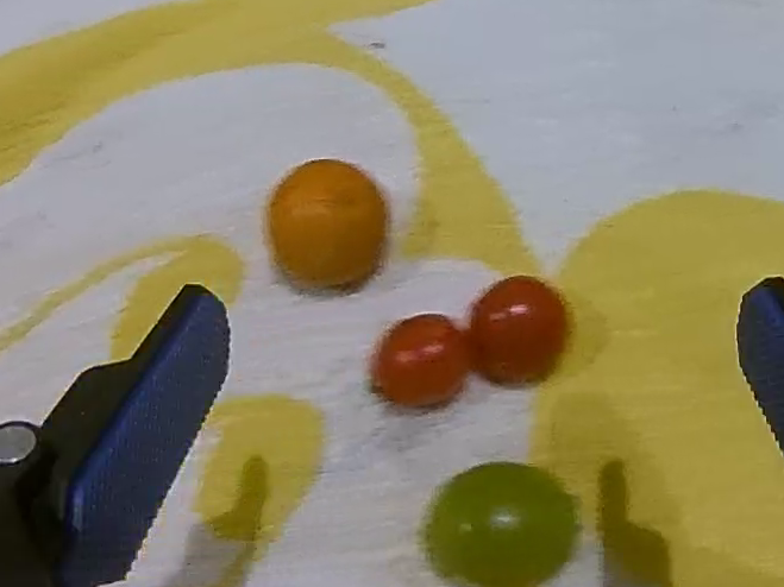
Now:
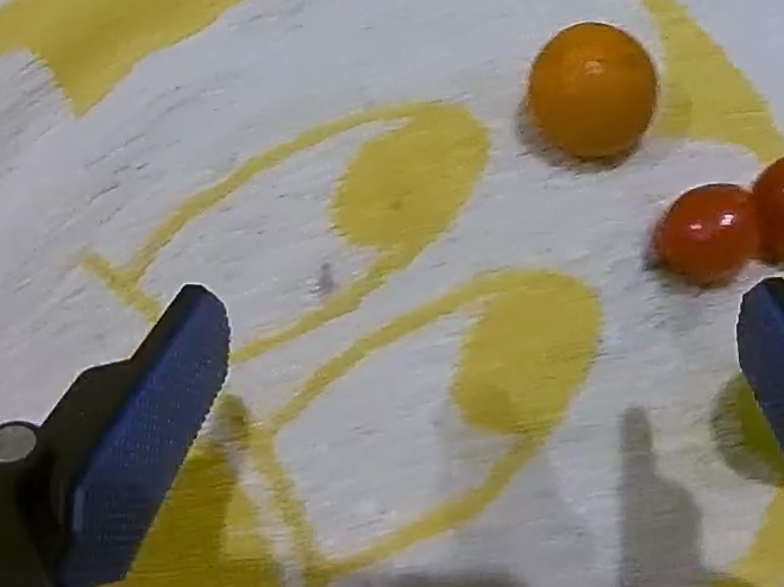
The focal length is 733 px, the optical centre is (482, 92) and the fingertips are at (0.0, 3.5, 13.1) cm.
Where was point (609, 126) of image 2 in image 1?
[339, 258]
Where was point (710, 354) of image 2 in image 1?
[426, 471]
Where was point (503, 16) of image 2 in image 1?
[272, 144]
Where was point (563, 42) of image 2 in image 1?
[291, 182]
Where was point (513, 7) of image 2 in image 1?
[281, 135]
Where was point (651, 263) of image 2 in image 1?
[373, 387]
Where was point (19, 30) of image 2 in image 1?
out of view
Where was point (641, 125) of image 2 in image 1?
[376, 251]
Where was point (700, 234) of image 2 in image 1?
[408, 364]
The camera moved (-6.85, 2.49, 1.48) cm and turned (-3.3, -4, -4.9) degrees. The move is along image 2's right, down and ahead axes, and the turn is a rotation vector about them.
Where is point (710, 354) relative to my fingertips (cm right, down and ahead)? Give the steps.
Same point in image 1: (426, 471)
Lens distortion: too large to triangulate
Depth ≈ 17.0 cm
Right of the camera ≈ 5.8 cm
Down from the camera ≈ 6.6 cm
From the fingertips = (right, down, depth) - fingertips = (5.8, 6.6, 17.0) - (0.0, 3.5, 13.1) = (5.8, 3.1, 3.9) cm
Would the fingertips close on that exact spot? no
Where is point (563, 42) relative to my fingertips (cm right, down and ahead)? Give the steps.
Same point in image 1: (291, 182)
Lens distortion: small
Corrected for the turn = (291, 182) rotated by (3.3, 4, 4.9) degrees = (340, 124)
Shift in x = 340 - 563 = -223 px
Pixels from centre = 340 - 482 = -142 px
Depth = (focal length · move right - pixels from centre · move ahead) / shift = (733 · (-6.85) - (-142) · 1.48) / (-223) = (-5021.05 - (-210.16)) / (-223) = -4810.89 / (-223) = 21.6 cm
Right of the camera = (x - centre x) · depth / focal length = (563 - 482) · 21.6 / 733 = 2.4 cm
Down from the camera = (y - centre y) · depth / focal length = (42 - 92) · 21.6 / 733 = -1.5 cm
From the fingertips = (right, down, depth) - fingertips = (2.4, -1.5, 21.6) - (0.0, 3.5, 13.1) = (2.4, -5.0, 8.5) cm
Would the fingertips close on that exact spot? no
